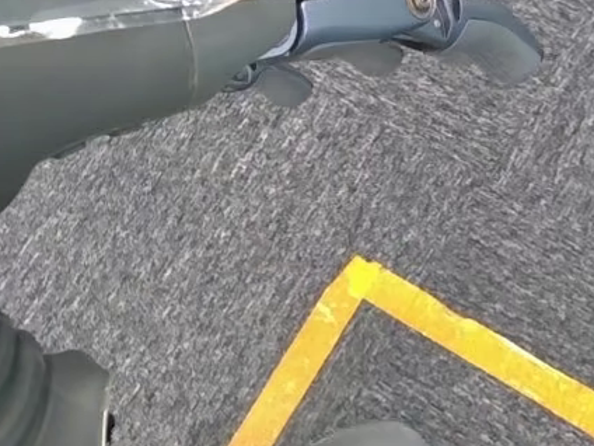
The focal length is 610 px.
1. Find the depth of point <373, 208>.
416 millimeters
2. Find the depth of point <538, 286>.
387 millimeters
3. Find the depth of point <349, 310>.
411 millimeters
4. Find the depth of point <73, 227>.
464 millimeters
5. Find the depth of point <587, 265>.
382 millimeters
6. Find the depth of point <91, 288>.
456 millimeters
